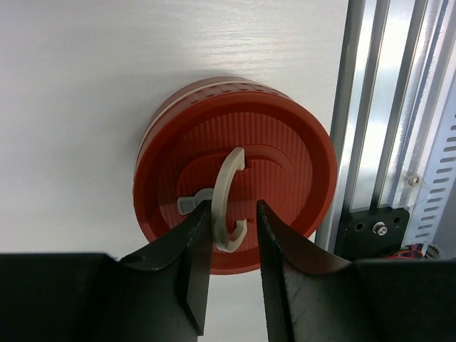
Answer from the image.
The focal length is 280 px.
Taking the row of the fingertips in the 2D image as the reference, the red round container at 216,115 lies above it.
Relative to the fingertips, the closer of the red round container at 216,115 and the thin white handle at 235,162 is the thin white handle.
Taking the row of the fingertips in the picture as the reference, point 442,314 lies below it.
